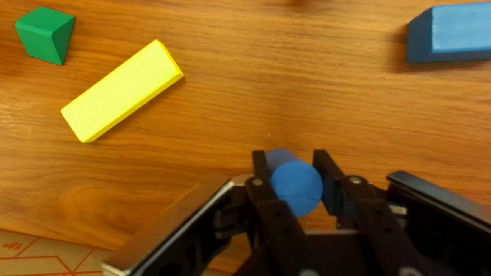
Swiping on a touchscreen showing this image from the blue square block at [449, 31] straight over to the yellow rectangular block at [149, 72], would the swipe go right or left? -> Left
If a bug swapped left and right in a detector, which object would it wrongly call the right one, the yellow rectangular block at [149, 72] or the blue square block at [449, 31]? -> The yellow rectangular block
